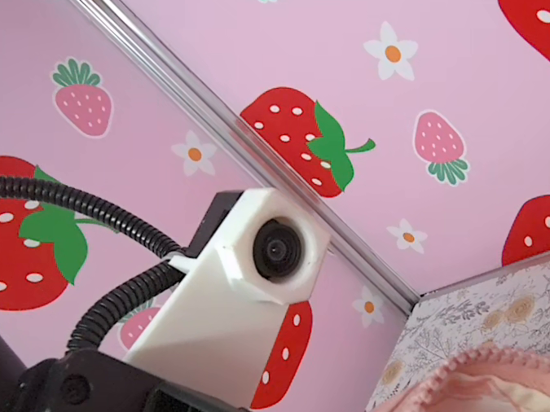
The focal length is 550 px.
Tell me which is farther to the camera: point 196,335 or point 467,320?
point 467,320

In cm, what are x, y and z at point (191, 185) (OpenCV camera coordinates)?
(-10.8, -2.0, 80.0)

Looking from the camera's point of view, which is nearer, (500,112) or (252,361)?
(252,361)

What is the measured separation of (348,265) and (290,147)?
19.6 centimetres

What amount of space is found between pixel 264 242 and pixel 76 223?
0.573 metres

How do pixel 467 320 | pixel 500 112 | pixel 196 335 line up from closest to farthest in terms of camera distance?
pixel 196 335, pixel 500 112, pixel 467 320

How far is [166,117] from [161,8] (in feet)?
0.419

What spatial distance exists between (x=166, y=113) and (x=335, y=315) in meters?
0.361

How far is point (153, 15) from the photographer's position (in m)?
0.795

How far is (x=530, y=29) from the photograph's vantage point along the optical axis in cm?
50.6

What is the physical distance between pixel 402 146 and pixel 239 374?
535 millimetres

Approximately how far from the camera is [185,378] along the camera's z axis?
190mm

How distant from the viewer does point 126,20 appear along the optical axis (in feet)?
2.659

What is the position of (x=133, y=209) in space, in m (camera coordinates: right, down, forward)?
(-0.176, 0.011, 0.754)

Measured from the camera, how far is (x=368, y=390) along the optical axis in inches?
31.61

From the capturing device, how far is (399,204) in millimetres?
753

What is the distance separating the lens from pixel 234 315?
0.196 m

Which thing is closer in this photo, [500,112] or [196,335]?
[196,335]

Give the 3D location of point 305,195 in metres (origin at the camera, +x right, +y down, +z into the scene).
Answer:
(0.051, -0.009, 0.840)

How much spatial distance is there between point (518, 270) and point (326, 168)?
29.7cm

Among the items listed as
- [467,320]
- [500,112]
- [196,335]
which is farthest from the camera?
[467,320]

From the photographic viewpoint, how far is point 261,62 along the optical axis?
0.735 metres

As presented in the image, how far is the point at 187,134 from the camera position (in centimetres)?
82.3
